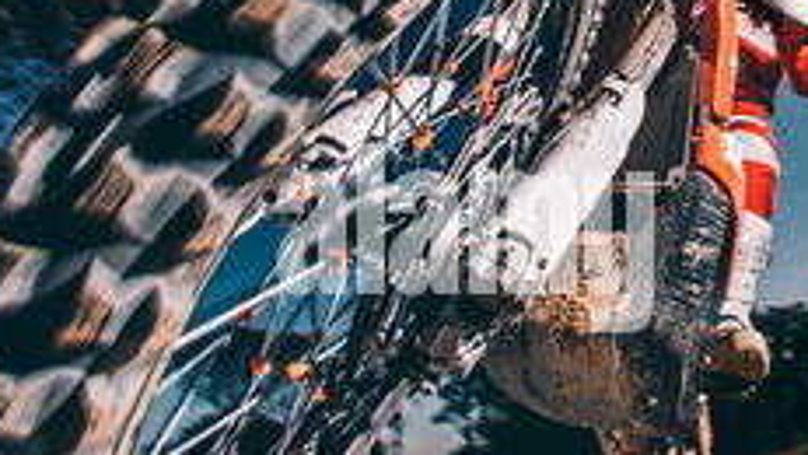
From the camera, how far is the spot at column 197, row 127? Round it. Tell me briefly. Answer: About 93 centimetres from the camera.
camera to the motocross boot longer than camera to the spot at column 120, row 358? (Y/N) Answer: Y
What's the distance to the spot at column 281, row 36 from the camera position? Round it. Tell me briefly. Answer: That's 96 centimetres.
